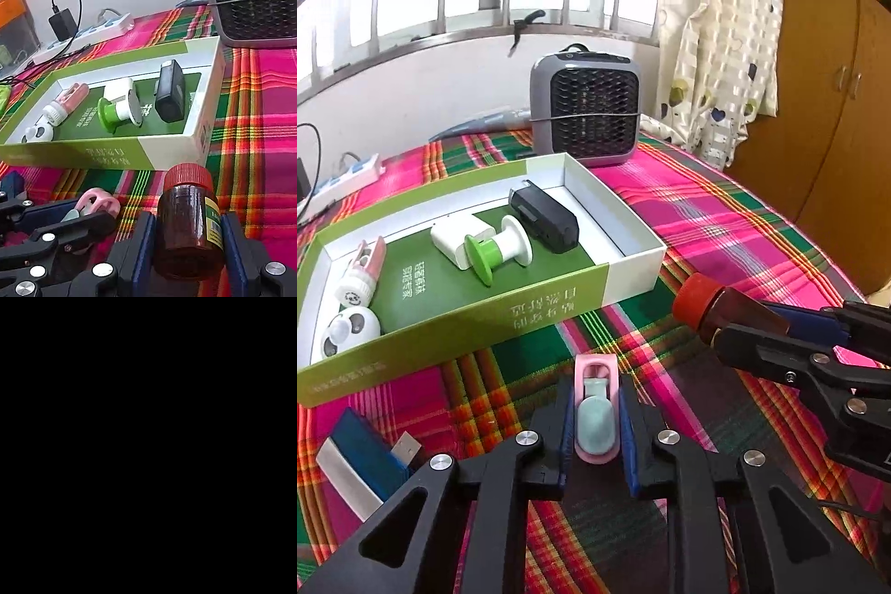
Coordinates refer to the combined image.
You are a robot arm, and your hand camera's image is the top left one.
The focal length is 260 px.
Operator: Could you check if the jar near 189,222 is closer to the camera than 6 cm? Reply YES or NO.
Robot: NO
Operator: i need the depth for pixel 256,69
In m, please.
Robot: 0.24 m
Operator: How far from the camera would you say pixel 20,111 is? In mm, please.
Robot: 304 mm
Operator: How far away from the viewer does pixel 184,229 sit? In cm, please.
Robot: 10 cm
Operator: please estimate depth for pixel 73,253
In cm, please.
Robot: 14 cm
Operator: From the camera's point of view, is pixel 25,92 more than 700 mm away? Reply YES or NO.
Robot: NO
